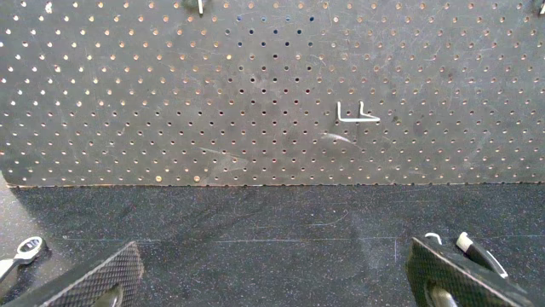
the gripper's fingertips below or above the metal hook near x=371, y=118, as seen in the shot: below
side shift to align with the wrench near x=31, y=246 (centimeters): left by 25.7
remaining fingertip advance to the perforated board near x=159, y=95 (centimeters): 24.1
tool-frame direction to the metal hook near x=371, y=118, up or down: down
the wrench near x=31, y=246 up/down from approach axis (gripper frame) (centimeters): down by 14.2
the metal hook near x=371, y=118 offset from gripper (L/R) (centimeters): right by 11.1
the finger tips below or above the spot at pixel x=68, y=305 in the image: above
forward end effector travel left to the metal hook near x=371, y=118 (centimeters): 25.6
